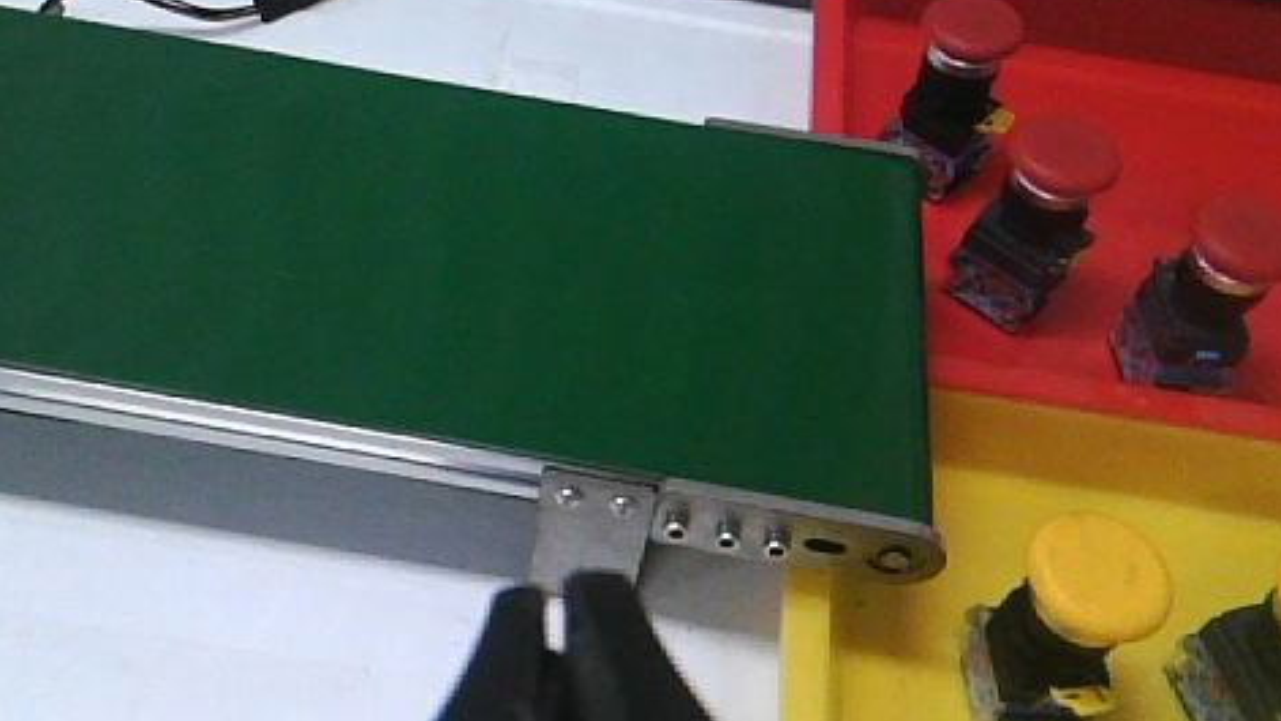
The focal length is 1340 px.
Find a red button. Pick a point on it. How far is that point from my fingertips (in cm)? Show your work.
Where the fingertips would meet: pixel (583, 687), depth ≈ 11.7 cm
Red button: pixel (972, 25), depth ≈ 50.1 cm
Forward = object depth - fingertip depth = 50.1 - 11.7 = 38.4 cm
Right of the fingertips ≈ 15.5 cm
Down from the fingertips ≈ -14.1 cm
Total distance = sqrt(forward^2 + right^2 + down^2) = sqrt(38.4^2 + 15.5^2 + (-14.1)^2) = 43.7 cm
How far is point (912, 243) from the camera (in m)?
0.439
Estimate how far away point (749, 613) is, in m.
0.429
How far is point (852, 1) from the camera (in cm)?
60.8
